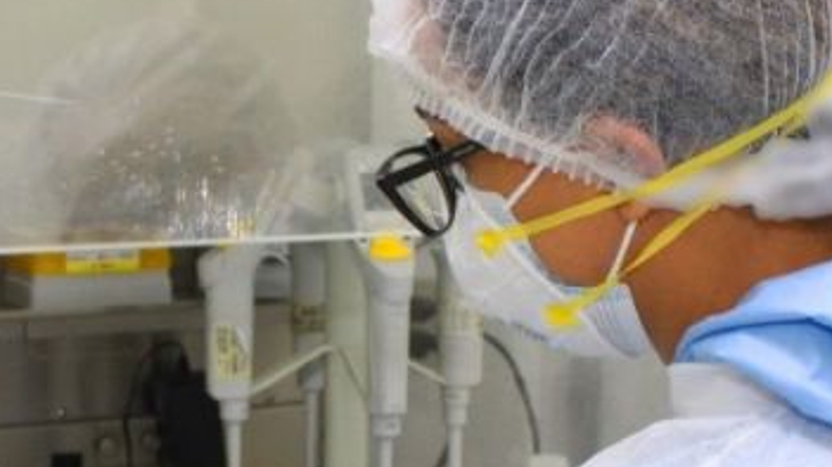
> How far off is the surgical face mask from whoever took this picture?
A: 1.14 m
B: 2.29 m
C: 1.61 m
C
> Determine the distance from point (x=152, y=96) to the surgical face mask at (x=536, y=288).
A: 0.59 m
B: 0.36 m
B
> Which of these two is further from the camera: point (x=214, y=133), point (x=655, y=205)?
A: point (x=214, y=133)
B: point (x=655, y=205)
A
